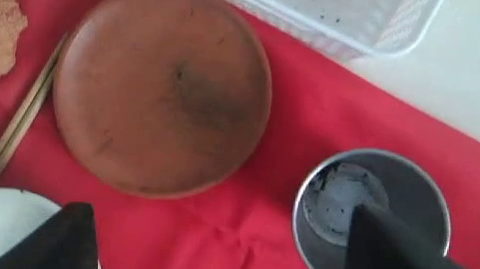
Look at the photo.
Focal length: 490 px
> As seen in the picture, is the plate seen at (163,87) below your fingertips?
No.
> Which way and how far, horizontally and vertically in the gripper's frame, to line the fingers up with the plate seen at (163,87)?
Left by 3.9 centimetres, down by 3.6 centimetres.
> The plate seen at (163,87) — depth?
34.1 centimetres.
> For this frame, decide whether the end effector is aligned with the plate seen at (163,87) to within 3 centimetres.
No.
